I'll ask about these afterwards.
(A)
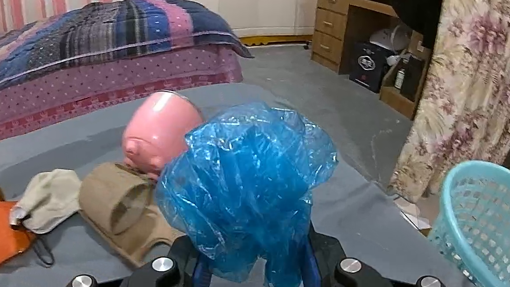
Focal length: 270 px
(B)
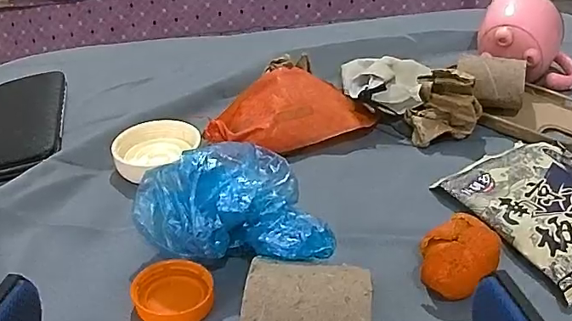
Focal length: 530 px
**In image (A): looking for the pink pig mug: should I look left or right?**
left

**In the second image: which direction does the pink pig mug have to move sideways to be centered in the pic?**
left

